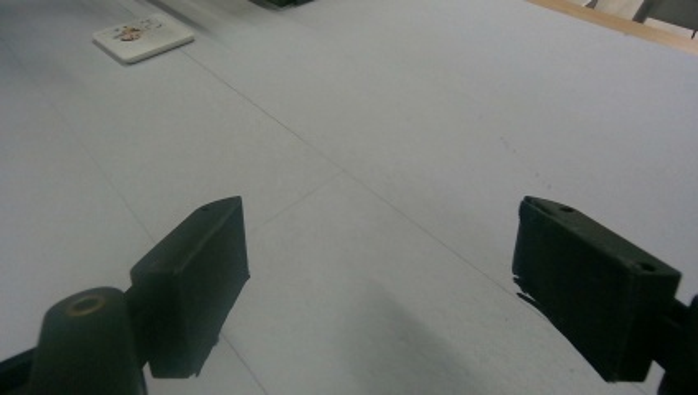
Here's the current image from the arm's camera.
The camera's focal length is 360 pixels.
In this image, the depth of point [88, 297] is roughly 6.2 cm.
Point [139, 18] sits 29.7 cm from the camera.
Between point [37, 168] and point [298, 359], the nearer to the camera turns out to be point [298, 359].
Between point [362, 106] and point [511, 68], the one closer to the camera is point [362, 106].
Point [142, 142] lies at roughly 20.1 cm from the camera.
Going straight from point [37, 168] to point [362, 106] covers 18.3 cm.
